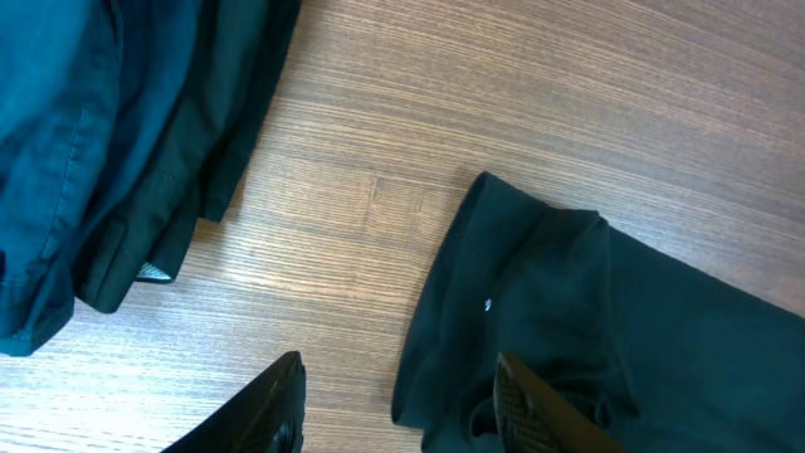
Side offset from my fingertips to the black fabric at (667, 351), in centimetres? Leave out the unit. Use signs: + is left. -23.1
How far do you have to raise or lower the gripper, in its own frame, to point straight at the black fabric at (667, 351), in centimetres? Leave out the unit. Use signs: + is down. 18.0
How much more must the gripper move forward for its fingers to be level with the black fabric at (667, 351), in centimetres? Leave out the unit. 19.9
